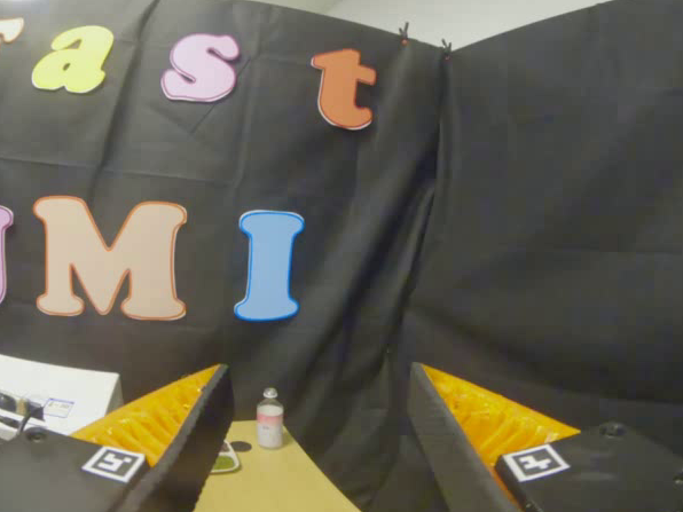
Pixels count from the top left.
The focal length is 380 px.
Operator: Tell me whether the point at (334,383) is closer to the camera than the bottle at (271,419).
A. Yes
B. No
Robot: B
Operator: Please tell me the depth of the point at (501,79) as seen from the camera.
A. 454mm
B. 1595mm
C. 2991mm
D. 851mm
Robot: D
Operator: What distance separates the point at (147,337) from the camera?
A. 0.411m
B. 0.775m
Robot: B
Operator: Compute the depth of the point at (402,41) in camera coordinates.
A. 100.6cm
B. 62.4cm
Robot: A
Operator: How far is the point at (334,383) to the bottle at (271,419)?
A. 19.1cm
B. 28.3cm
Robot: B
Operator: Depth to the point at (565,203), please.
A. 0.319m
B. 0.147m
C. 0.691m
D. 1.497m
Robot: C
